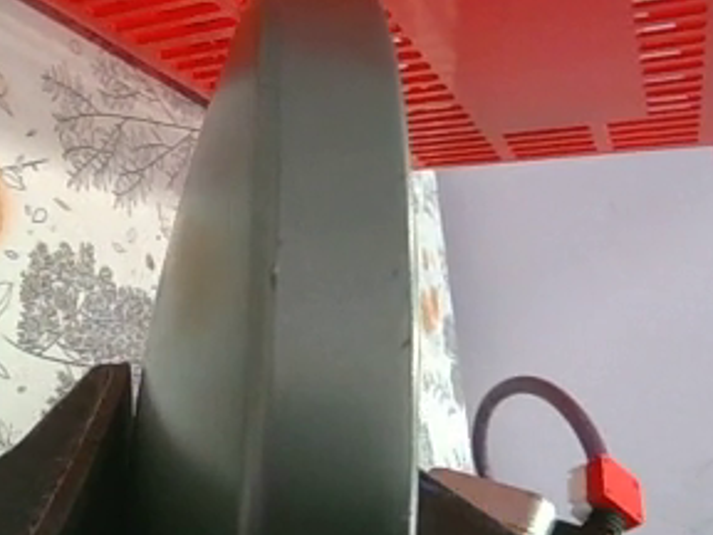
Relative to the camera, pixel (288, 18) sits at a depth of 9.5 cm.
Checking pixel (263, 97) against pixel (65, 248), the farther from the camera turns out to be pixel (65, 248).
Of the two, pixel (68, 11) and pixel (459, 397), the one nearest the camera is pixel (68, 11).
The photo places pixel (657, 18) at a depth of 34.9 cm.
